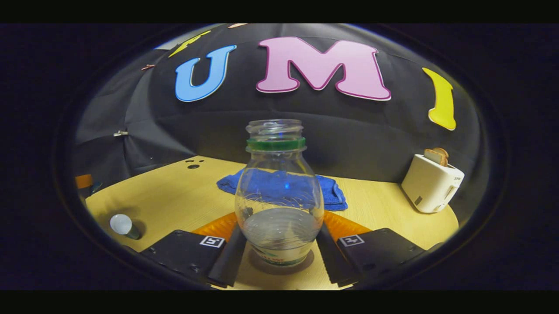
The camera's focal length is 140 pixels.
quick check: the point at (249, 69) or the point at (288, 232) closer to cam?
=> point at (288, 232)
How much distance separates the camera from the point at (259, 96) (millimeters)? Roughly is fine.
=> 384
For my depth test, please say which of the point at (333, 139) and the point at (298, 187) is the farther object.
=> point at (333, 139)
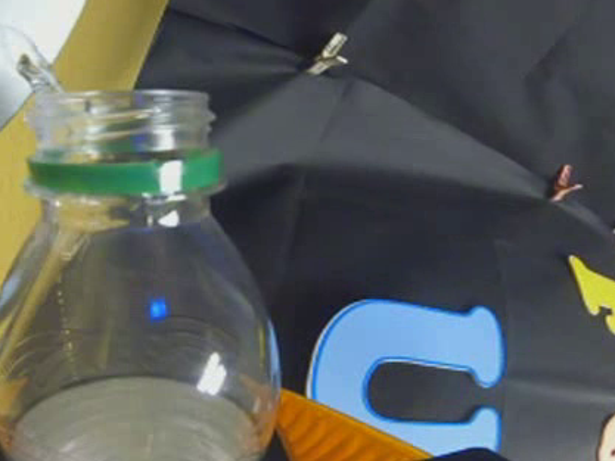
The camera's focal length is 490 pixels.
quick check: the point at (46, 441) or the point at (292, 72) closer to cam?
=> point at (46, 441)
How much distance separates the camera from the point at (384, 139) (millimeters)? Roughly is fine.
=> 686
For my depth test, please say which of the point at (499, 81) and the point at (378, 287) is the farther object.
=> point at (499, 81)
